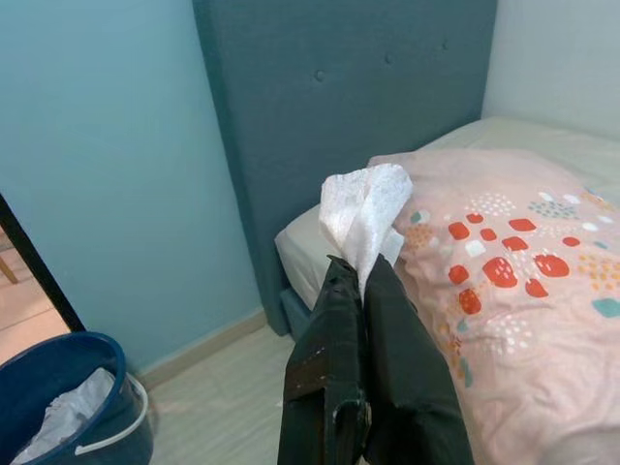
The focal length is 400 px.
Depth ordering question: the surface at (232, 321) in front of the crumpled white tissue near (365, 210) relative to the camera? (Y/N)
Answer:
N.
I'd like the distance from the camera to the surface at (547, 430). Tell me briefly.
Answer:
Around 36.8 centimetres.
Determine whether the surface at (307, 59) is positioned at a distance of less than 40 centimetres from the camera. (Y/N)
Answer:
N.
Is the surface at (440, 31) further back in the scene than the surface at (378, 255)? (Y/N)
Answer:
Y.
Estimate the camera's range to the surface at (425, 152). Tell me briefly.
Answer:
Roughly 76.3 centimetres.
